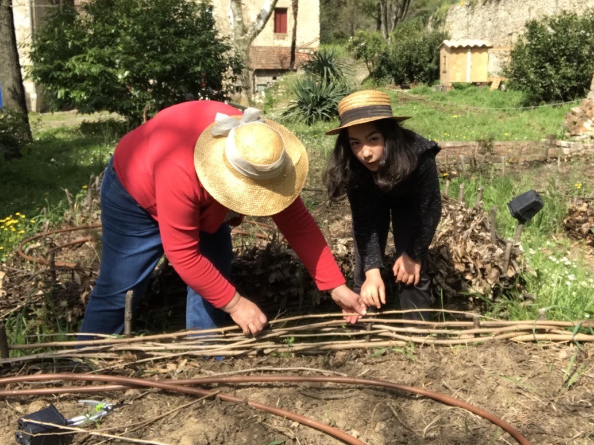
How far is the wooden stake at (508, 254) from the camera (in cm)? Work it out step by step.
Edges: (510, 239), (503, 275)
Real size across the view ~ 19.1 cm
Size in the image = sqrt((510 - 503)**2 + (275 - 239)**2) = 37 px
Focal length ~ 580 px
Distance = focal length * real size / size in the image = 580 * 19.1 / 37 = 299.4 cm
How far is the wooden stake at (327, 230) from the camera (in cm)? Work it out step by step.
Edges: (325, 219), (330, 245)
Real size across the view ~ 17.2 cm
Size in the image = sqrt((330 - 325)**2 + (245 - 219)**2) = 26 px
Distance = focal length * real size / size in the image = 580 * 17.2 / 26 = 383.7 cm
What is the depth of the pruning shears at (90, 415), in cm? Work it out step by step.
Edges: (67, 425), (114, 405)
Real size across the view ~ 18.1 cm
Size in the image = sqrt((114 - 67)**2 + (425 - 405)**2) = 51 px
Distance = focal length * real size / size in the image = 580 * 18.1 / 51 = 205.8 cm
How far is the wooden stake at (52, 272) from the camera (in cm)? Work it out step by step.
Edges: (51, 250), (53, 293)
Real size across the view ~ 23.5 cm
Size in the image = sqrt((53 - 51)**2 + (293 - 250)**2) = 43 px
Distance = focal length * real size / size in the image = 580 * 23.5 / 43 = 317.0 cm
